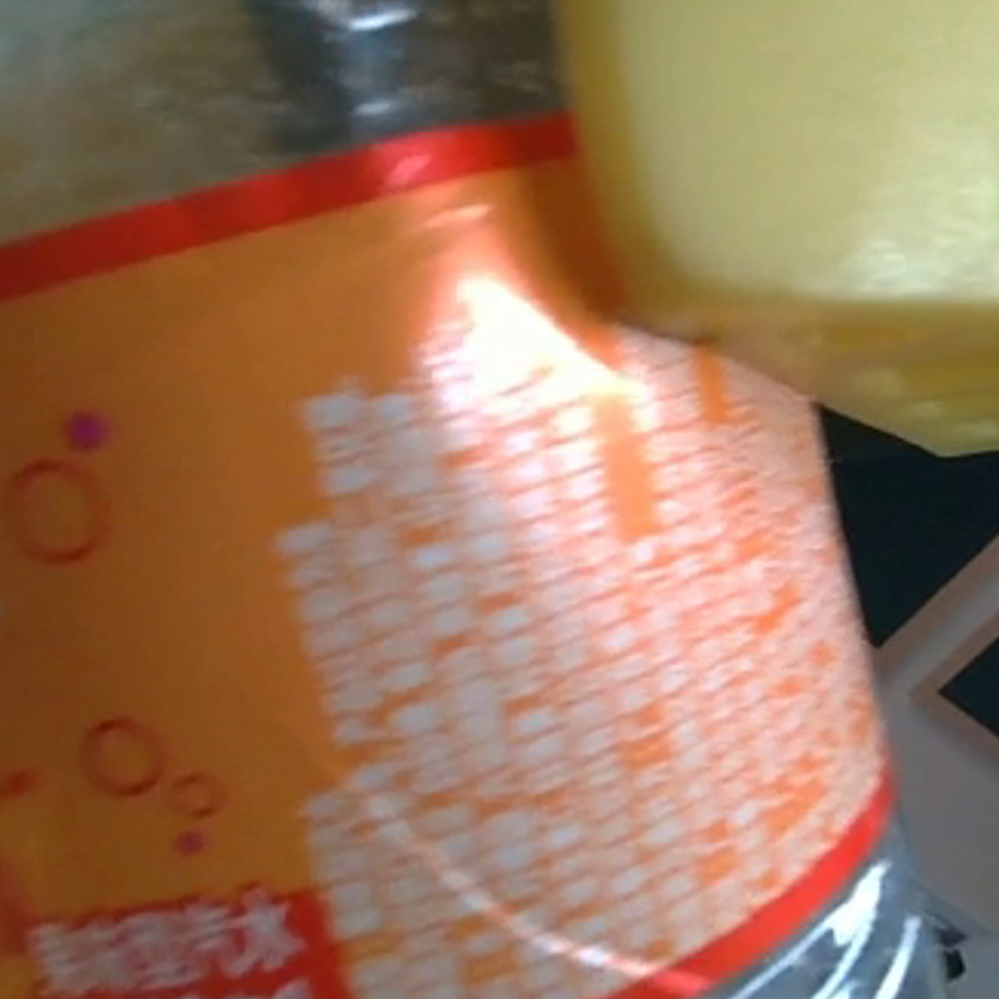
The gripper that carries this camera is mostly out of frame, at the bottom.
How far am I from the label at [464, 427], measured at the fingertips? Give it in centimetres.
5.6 cm
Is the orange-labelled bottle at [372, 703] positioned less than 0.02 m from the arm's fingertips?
no
